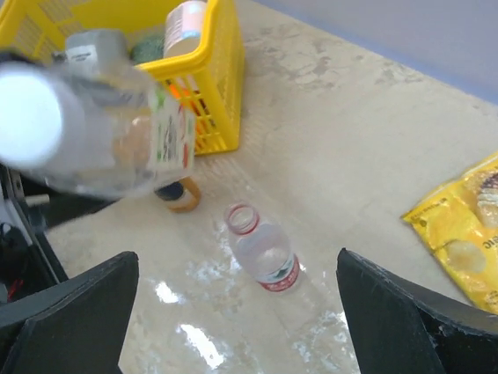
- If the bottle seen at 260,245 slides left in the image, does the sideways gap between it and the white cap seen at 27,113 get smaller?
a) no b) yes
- b) yes
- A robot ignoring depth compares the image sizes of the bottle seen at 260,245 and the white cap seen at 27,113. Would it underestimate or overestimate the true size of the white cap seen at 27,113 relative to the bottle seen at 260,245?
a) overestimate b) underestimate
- a) overestimate
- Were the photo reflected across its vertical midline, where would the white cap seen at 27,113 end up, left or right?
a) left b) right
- b) right
